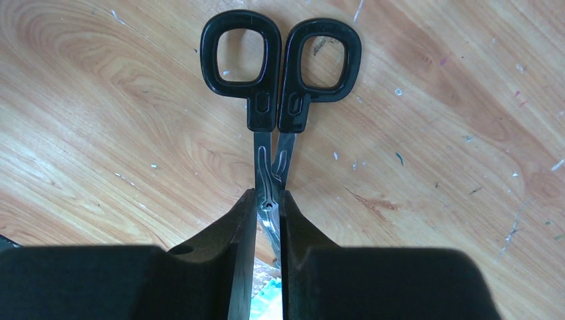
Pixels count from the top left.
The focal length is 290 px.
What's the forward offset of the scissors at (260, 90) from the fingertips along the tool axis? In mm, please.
16 mm in the pointing direction.

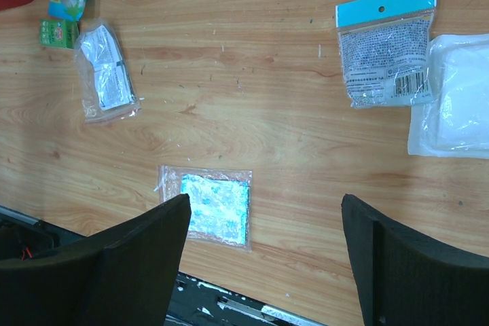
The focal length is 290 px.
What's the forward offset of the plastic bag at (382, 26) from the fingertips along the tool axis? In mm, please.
156 mm in the pointing direction.

